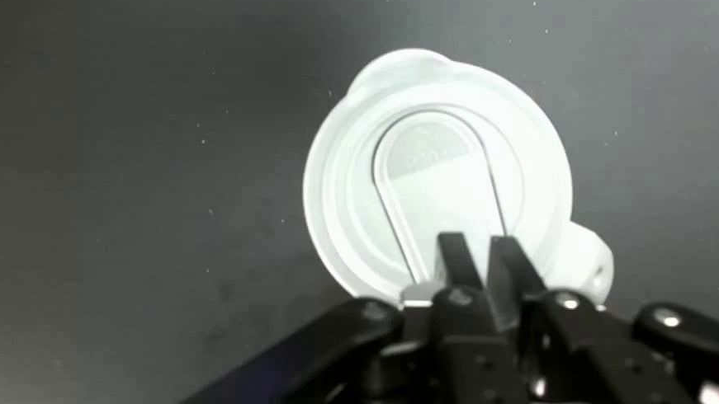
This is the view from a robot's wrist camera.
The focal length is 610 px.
The z-distance from the camera to the table at (87, 157) is 46 centimetres.
The segment joining the table at (87, 157) and pixel (115, 37) has a length of 9 centimetres.
In this image, the depth of pixel (135, 2) is roughly 47 centimetres.
The estimated depth of pixel (9, 19) from the camera is 48 centimetres.
